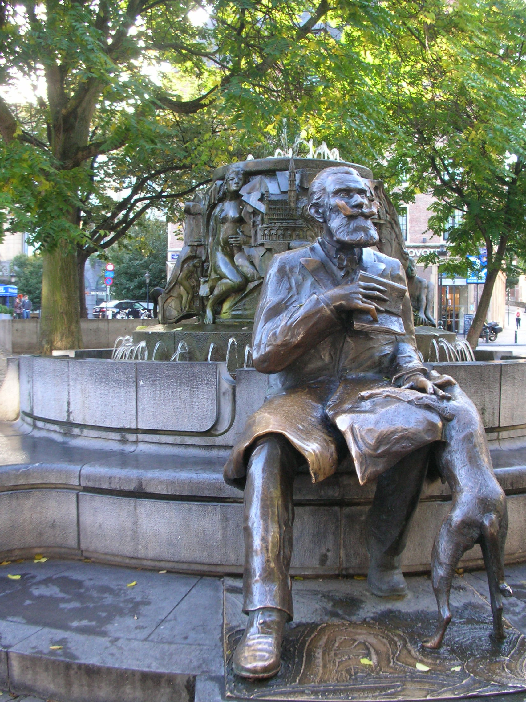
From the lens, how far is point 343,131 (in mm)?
11449

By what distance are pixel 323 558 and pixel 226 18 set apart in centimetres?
1231

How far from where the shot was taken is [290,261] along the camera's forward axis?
3.40 m

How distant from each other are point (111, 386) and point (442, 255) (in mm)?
17173

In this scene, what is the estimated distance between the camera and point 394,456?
267 centimetres

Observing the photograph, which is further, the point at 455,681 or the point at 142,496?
the point at 142,496

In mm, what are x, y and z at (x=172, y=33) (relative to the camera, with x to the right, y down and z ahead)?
(-2003, -7012, 14164)

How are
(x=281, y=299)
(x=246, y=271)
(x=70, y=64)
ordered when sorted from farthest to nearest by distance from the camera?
(x=70, y=64) → (x=246, y=271) → (x=281, y=299)

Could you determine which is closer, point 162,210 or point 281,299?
point 281,299

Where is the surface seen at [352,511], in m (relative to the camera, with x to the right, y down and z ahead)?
(0.49, 0.87, 3.51)

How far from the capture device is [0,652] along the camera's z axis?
2.86 meters

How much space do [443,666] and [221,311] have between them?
16.1ft

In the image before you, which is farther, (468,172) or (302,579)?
(468,172)

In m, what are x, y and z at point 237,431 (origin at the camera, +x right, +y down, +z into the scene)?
(-0.17, 0.54, 4.35)

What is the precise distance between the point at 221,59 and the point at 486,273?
388 inches

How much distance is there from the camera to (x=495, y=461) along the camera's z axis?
4183mm

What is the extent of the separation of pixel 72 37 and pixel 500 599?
9500 mm

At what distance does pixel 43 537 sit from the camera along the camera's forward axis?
4000 mm

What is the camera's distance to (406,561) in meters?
3.56

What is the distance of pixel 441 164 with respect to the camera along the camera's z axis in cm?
1634

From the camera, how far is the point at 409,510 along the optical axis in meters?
3.10

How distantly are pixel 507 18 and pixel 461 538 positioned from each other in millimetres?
14385

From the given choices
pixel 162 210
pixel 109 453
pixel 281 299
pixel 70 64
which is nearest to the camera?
pixel 281 299
